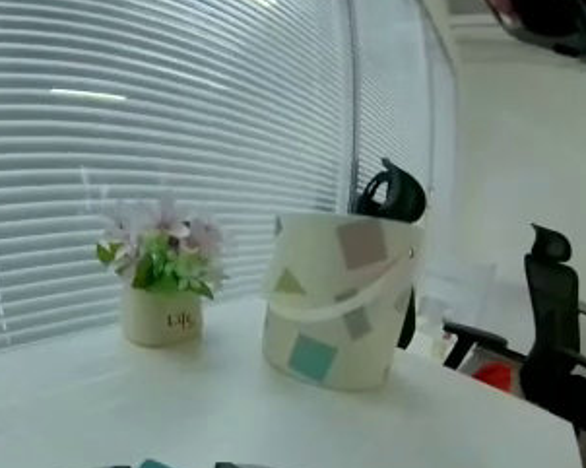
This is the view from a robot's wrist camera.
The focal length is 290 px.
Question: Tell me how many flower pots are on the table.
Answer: There is one flower pot on the table.

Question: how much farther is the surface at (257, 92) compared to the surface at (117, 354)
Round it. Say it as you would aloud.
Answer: thirty-six centimetres

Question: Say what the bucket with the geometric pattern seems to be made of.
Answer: It seems to be made of plastic.

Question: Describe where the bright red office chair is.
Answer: The office chair is black, on the right.

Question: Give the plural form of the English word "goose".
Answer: The plural of "goose" is "geese".

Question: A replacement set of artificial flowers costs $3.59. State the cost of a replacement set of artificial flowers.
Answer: A replacement set of artificial flowers costs $3.59.

